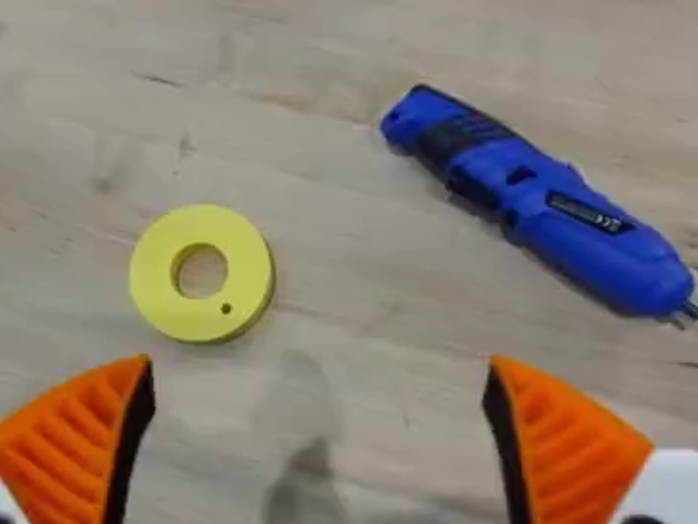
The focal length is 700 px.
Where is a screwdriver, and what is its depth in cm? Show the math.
Pixel: (537, 198)
Edge pixels: (529, 248), (580, 176)
Apparent span = sqrt((580 - 529)^2 + (248 - 176)^2) = 88 px
True span: about 5.0 cm
Depth = focal length * true span / apparent span = 700 * 5.0 / 88 = 39.8 cm
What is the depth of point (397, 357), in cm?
43.2
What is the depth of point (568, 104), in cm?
45.8
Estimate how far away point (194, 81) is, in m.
0.482
